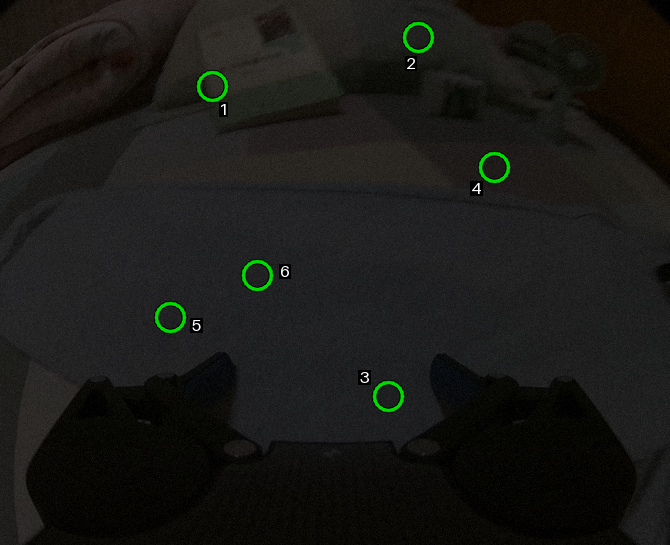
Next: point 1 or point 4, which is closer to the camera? point 4
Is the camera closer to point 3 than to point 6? Yes
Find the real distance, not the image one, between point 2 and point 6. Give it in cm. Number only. 47.3
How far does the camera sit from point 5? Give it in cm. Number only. 16.1
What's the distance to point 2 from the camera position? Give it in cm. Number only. 37.4
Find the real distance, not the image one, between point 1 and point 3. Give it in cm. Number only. 41.1
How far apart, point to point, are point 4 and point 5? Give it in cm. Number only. 32.2
